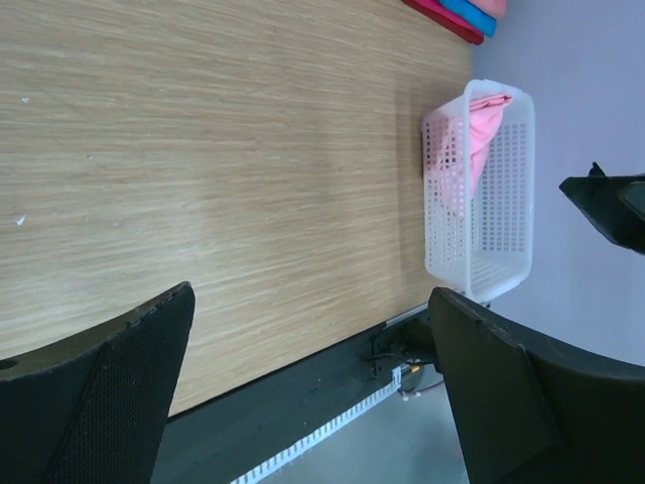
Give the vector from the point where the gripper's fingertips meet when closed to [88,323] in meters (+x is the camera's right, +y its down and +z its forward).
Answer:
(-0.207, 0.052, 0.202)

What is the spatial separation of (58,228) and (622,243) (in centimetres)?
49.5

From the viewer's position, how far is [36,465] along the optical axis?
2.63 inches

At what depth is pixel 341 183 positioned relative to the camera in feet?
1.82

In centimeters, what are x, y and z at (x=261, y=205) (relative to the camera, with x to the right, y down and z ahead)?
(-7.3, -4.6, 46.7)

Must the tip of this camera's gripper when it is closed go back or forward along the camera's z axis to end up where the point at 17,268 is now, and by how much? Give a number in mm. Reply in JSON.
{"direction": "forward", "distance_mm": 165}

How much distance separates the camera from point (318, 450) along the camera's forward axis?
0.56m

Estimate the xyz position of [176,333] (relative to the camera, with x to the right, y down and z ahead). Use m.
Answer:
(-0.048, 0.029, 0.130)

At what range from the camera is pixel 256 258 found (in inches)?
18.41

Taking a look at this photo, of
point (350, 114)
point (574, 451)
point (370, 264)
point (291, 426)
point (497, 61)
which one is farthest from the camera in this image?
point (497, 61)

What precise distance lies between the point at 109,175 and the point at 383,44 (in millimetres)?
444

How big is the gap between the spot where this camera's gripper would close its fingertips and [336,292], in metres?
0.41

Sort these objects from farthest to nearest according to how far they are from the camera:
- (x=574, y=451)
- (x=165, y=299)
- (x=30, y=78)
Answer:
(x=30, y=78) > (x=165, y=299) > (x=574, y=451)

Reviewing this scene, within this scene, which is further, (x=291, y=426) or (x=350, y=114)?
(x=350, y=114)

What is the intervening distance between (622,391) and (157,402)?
0.11 m

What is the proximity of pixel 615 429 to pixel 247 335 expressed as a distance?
0.43 metres

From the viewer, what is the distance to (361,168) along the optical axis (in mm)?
581

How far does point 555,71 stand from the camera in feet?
2.36

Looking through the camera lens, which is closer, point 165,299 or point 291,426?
point 165,299

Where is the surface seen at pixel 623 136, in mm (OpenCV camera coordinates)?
(510, -183, 665)

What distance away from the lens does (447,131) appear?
616 millimetres

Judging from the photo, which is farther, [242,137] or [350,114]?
[350,114]

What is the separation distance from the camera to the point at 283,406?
50.5cm

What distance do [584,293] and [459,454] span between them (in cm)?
42.5

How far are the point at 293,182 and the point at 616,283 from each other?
62.1 cm

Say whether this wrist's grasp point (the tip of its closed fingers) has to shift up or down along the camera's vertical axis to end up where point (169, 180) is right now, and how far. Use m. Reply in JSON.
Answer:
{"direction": "up", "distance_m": 0.081}

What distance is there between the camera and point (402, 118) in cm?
63.8
